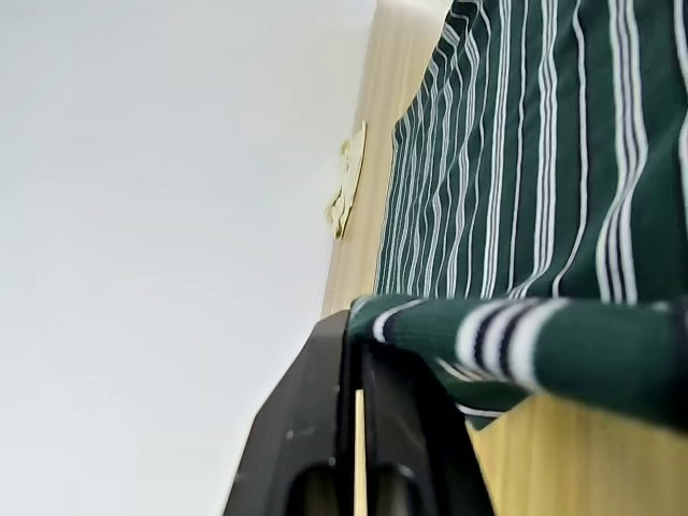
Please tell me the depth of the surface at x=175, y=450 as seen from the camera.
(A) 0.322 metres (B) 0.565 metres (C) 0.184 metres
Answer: B
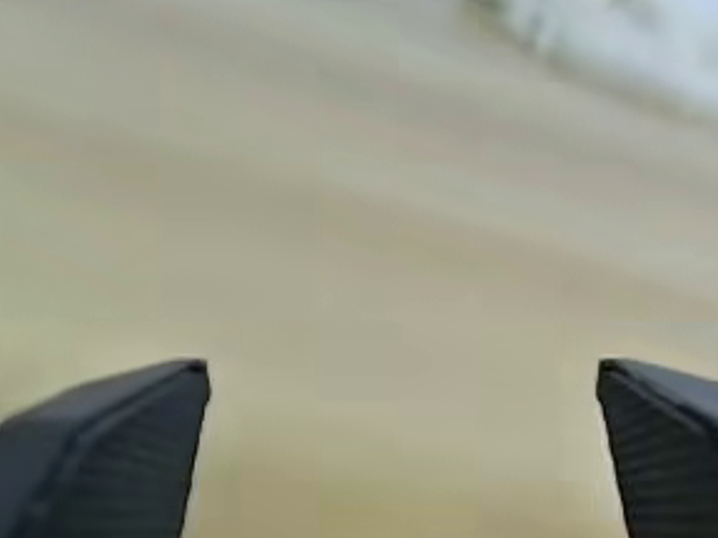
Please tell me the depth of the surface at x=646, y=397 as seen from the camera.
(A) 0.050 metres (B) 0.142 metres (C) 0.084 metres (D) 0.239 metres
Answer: C
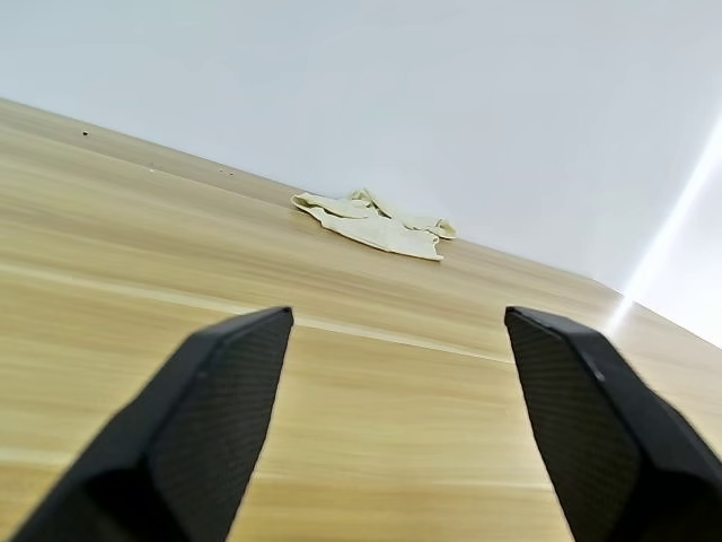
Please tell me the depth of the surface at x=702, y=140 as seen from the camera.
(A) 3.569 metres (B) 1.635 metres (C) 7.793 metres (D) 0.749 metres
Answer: D
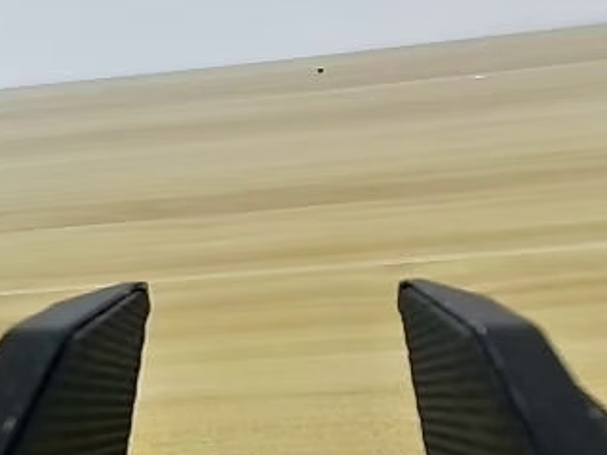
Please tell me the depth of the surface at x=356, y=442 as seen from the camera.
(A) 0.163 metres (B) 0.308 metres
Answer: A
